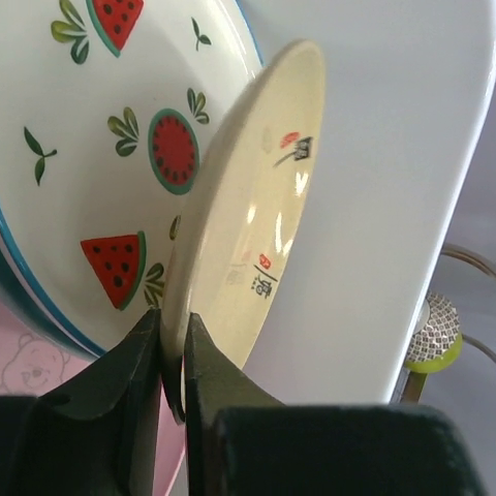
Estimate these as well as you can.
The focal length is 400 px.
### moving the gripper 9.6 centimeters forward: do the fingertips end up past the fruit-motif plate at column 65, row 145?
Yes

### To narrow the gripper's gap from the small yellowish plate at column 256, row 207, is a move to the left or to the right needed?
Right

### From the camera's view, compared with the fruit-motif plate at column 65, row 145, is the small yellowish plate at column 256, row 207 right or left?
Right

